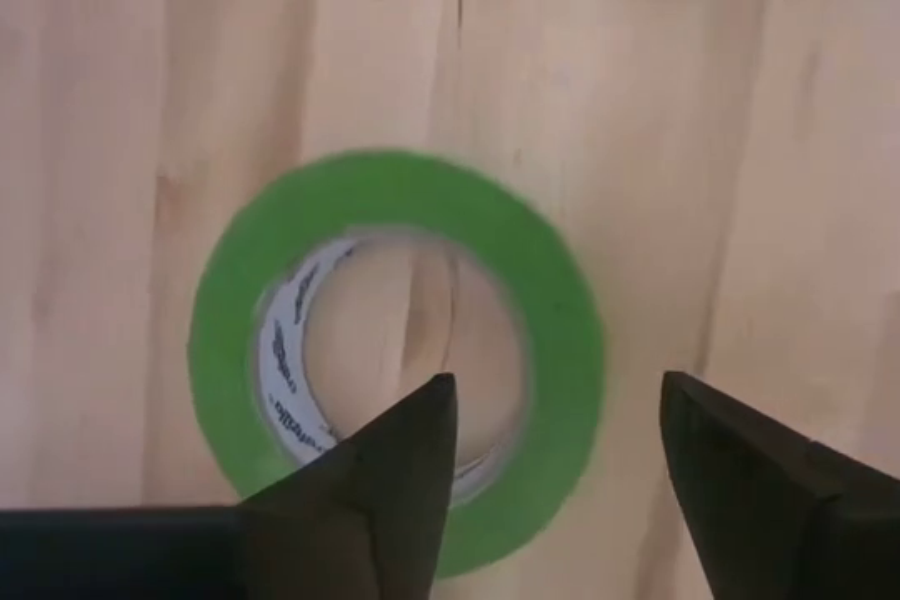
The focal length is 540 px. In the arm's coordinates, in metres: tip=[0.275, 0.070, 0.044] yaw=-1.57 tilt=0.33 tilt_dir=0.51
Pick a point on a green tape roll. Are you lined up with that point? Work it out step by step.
Green tape roll: at (359, 197)
Where the gripper would land: (573, 365)
Error right in the image ~ -0.058 m
Error up in the image ~ 0.044 m
Image right, in the arm's axes = (cos(yaw), sin(yaw)) = (cos(-1.57), sin(-1.57)) = (0.001, -1.000)
Image up, in the arm's axes = (-sin(yaw), cos(yaw)) = (1.000, 0.001)
Move = error right * image right + error up * image up = -0.058 * (0.001, -1.000) + 0.044 * (1.000, 0.001) = (0.044, 0.058) m
New position = tip + move = (0.275, 0.070) + (0.044, 0.058) = (0.319, 0.128) m
Length of the move = sqrt(0.044**2 + 0.058**2) = 0.073 m
Lined up (within 0.02 m)? 0.073 >= 0.02, so no
